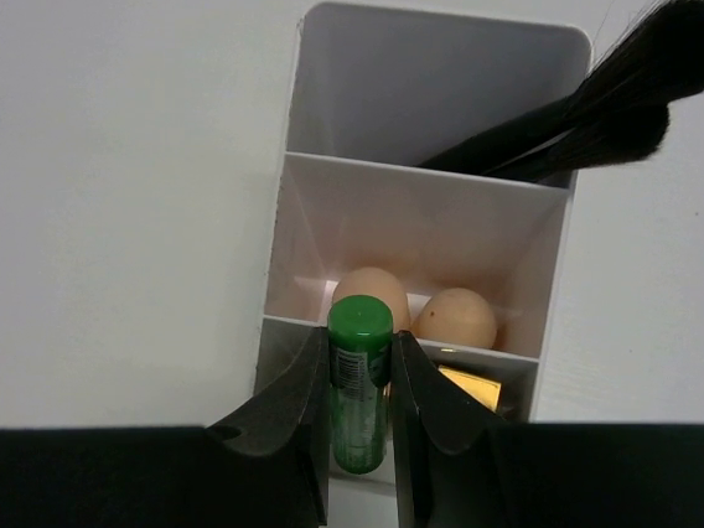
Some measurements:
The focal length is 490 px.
### The point at (140, 265) farther than the white box at pixel (291, 206) by, in millimeters?
98 mm.

### Of the point at (373, 428) and the point at (557, 412), which lies nearer to the camera?
The point at (373, 428).

### the depth at the green bottle at pixel (360, 397), in millimeters?
135 mm.

